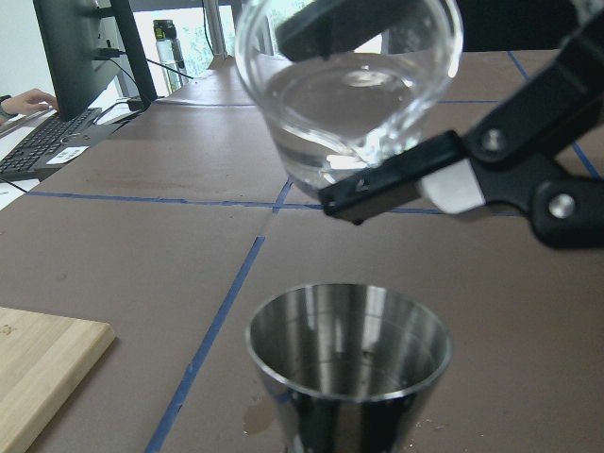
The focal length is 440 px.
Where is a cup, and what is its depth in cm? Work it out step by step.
Position in the image: (344, 75)
Endpoints: (252, 98), (438, 98)
Size in pixels = 438 − 252 = 186 px
Actual size ≈ 5.0 cm
Distance from the camera = focal length × actual size ÷ size in pixels = 440 × 5.0 ÷ 186 = 11.8 cm
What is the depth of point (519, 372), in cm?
33.2
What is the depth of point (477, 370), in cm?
33.7
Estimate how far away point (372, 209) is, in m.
0.132
